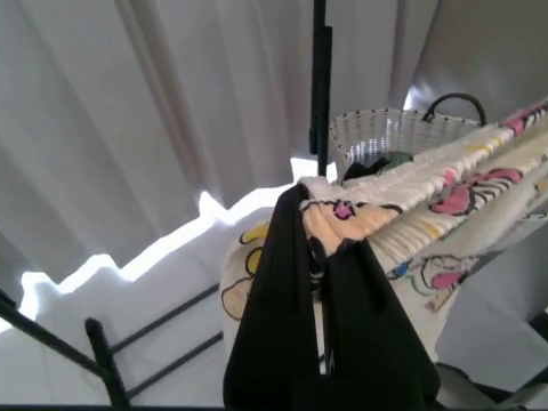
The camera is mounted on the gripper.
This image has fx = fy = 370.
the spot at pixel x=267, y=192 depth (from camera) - 54.5 in.
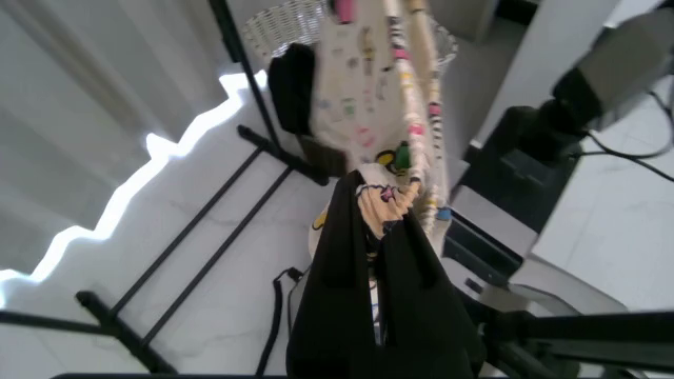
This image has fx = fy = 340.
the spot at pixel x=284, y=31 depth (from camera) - 37.7 in.
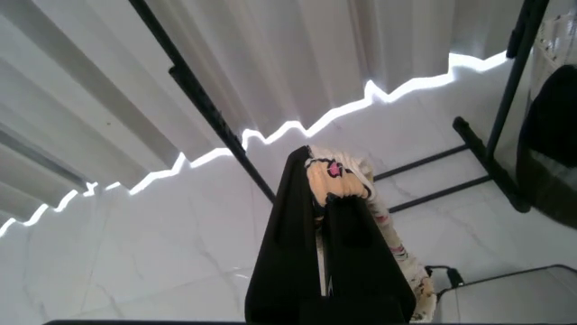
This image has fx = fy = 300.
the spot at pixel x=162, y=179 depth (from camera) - 54.4 in.
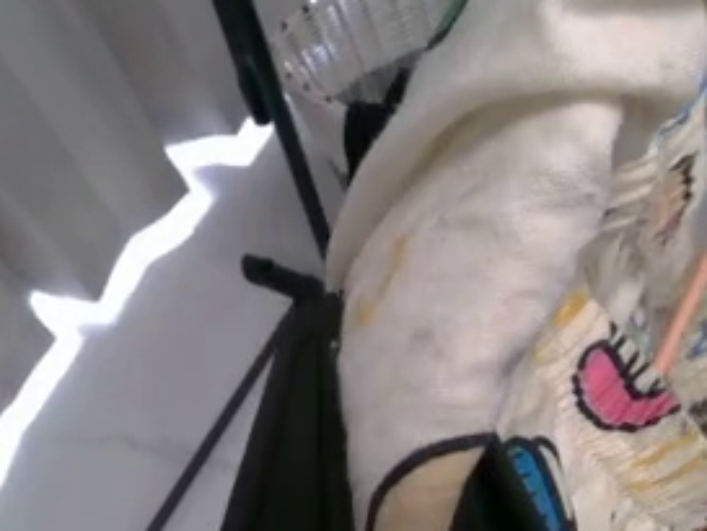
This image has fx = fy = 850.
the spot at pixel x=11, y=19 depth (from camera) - 44.7 in.
